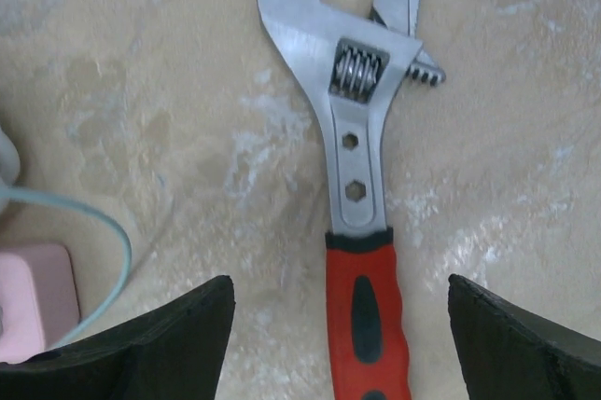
The pink adapter near column 10, row 296 left of the gripper?
[A] No [B] Yes

B

Left of the end effector or right of it, where's the small pink rectangular box near column 26, row 272?
[A] left [B] right

A

How far into the scene is the pink adapter near column 10, row 296, counting from the camera?
[A] 26.3 cm [B] 15.4 cm

B

